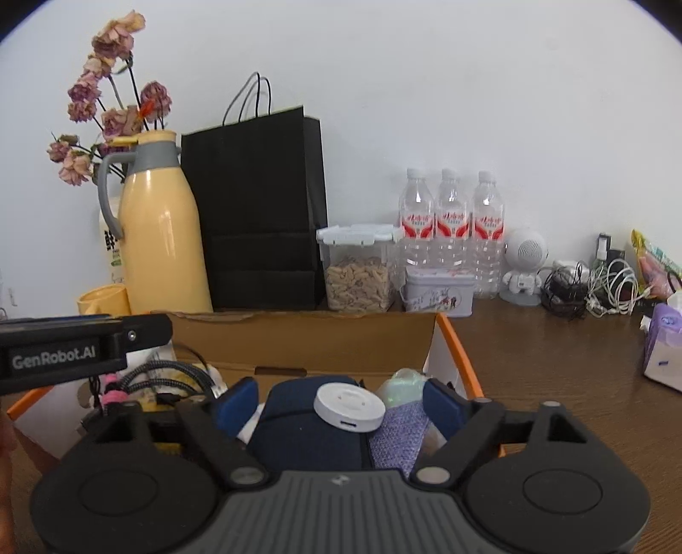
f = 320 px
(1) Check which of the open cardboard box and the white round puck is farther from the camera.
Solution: the open cardboard box
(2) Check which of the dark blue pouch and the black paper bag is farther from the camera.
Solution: the black paper bag
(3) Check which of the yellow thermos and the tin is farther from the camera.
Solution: the tin
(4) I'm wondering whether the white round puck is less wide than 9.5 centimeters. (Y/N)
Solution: Y
